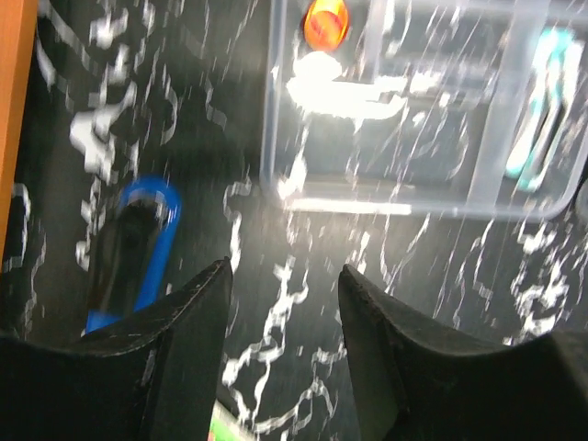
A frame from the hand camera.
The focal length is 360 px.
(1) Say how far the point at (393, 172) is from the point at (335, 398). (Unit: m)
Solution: Somewhere around 0.195 m.
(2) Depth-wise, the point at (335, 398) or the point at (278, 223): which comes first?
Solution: the point at (278, 223)
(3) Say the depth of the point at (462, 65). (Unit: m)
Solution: Close to 0.223 m.
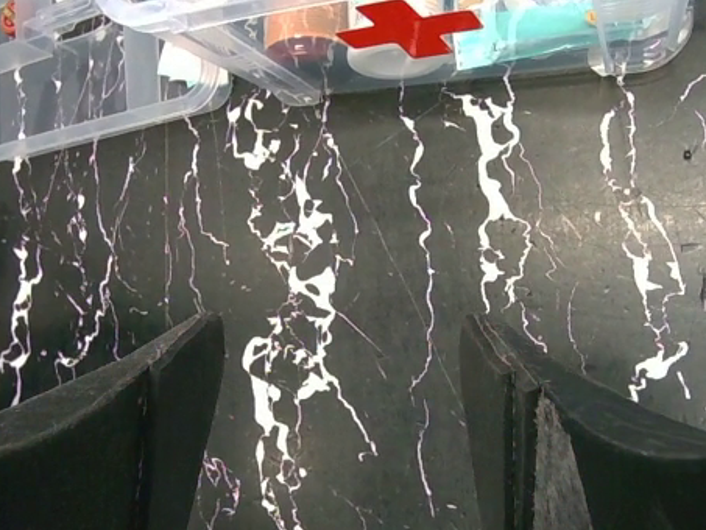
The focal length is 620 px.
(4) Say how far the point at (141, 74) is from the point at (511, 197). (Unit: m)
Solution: Somewhere around 0.242 m.
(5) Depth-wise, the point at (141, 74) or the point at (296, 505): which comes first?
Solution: the point at (296, 505)
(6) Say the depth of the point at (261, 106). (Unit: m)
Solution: Close to 0.341 m.
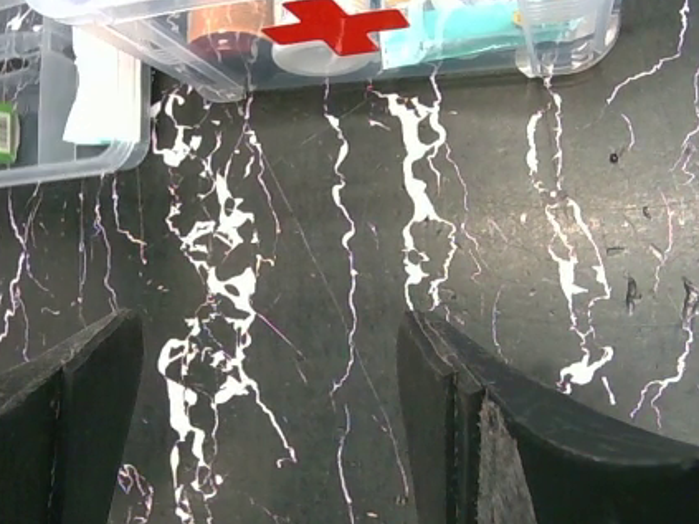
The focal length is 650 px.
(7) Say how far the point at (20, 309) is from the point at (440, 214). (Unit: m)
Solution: Somewhere around 0.250 m.
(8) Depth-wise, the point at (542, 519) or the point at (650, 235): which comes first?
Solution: the point at (542, 519)
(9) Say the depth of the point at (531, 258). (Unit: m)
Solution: Close to 0.284 m.
